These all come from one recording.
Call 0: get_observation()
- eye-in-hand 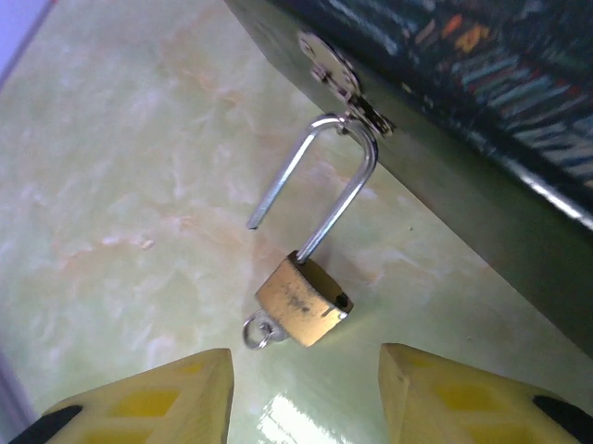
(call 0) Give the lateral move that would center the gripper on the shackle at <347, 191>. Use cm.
1.4 cm to the right
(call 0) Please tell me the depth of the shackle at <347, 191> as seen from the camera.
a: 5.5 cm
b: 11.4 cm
b
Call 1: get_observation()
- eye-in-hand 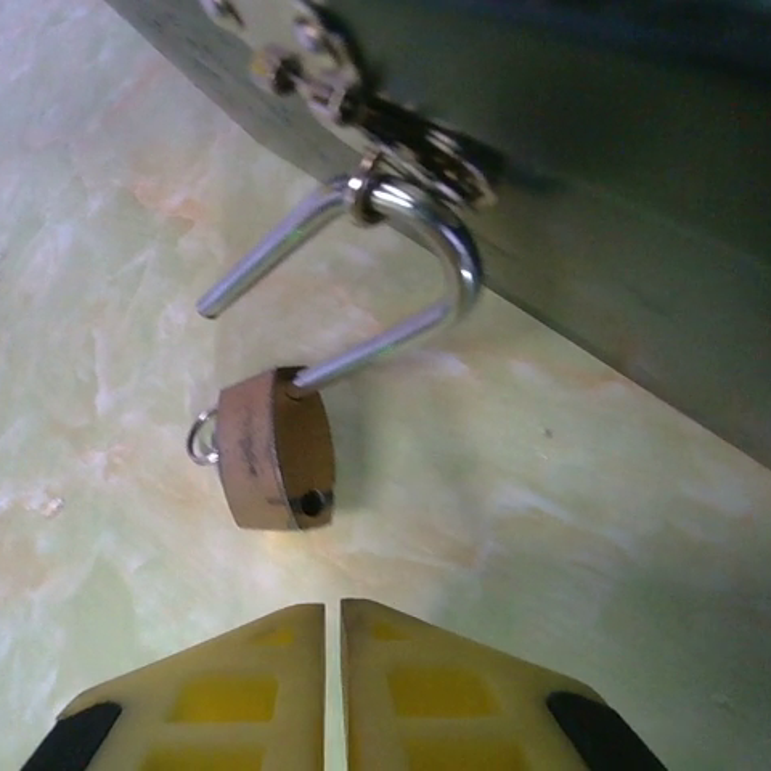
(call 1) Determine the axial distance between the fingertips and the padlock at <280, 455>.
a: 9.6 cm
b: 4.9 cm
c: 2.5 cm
c
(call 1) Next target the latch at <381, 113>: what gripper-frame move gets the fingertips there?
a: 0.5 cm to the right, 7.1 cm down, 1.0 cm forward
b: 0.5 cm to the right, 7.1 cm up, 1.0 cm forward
b
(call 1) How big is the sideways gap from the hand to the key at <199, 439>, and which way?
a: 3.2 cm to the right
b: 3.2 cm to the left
b
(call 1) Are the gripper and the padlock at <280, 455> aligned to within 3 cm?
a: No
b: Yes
b
